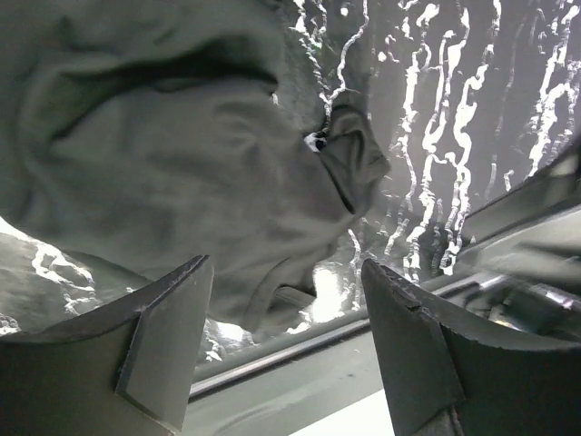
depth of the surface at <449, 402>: 7 cm
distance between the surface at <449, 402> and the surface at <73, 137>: 24 cm
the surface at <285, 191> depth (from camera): 30 cm
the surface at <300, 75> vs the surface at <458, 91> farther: The surface at <458, 91>
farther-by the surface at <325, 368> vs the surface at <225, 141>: 16 cm
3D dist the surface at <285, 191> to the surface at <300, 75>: 9 cm
